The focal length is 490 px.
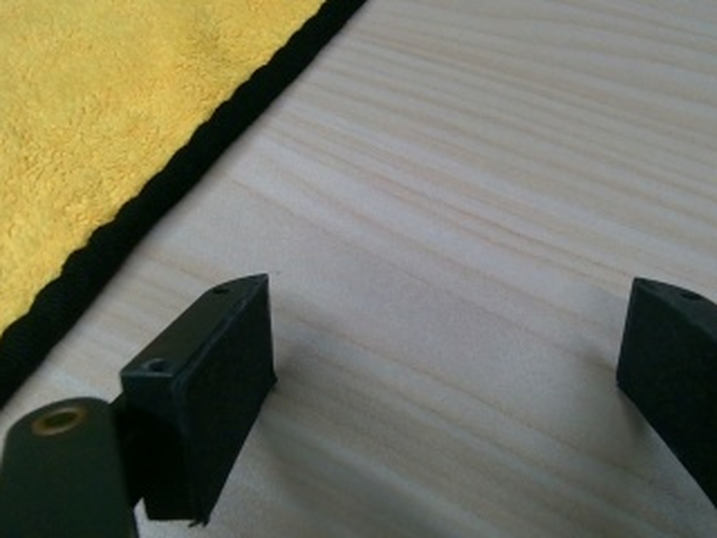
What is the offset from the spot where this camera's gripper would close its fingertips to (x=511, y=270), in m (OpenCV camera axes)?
(0.019, -0.006, 0.003)

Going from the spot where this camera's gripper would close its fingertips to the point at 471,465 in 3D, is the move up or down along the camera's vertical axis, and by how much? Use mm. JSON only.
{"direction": "down", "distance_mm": 32}

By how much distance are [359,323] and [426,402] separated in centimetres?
2.3

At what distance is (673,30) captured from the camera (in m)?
0.152

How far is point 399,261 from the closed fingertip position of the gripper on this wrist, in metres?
0.013

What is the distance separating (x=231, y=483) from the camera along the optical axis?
97 millimetres

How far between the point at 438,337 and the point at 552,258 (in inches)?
1.38

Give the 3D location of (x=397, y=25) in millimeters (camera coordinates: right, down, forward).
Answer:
(13, -82, 162)

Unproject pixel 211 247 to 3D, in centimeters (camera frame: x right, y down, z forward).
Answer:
(-3.6, -0.5, 12.4)

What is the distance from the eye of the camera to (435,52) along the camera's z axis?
15.4cm

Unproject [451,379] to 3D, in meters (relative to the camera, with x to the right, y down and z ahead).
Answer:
(0.020, 0.024, 0.103)

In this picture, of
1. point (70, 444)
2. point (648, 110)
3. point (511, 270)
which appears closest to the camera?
point (70, 444)

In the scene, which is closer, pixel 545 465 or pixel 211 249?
pixel 545 465

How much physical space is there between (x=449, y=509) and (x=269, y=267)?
6.7 cm

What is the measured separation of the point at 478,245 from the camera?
0.119 meters

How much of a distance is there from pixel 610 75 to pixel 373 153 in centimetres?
8.0

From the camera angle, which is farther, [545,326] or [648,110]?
[648,110]

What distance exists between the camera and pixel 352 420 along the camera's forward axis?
10.0 cm

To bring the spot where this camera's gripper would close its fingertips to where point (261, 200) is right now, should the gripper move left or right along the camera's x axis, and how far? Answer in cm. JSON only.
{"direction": "left", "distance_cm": 4.3}

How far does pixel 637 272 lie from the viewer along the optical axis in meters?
0.111

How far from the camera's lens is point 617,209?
12.0 cm

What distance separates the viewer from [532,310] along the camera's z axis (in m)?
0.109

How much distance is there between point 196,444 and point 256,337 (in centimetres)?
2.2

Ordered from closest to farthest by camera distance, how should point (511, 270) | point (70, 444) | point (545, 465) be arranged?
point (70, 444) < point (545, 465) < point (511, 270)

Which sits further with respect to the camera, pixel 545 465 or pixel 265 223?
pixel 265 223

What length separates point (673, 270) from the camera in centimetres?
11.1

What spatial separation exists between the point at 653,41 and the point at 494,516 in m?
0.153
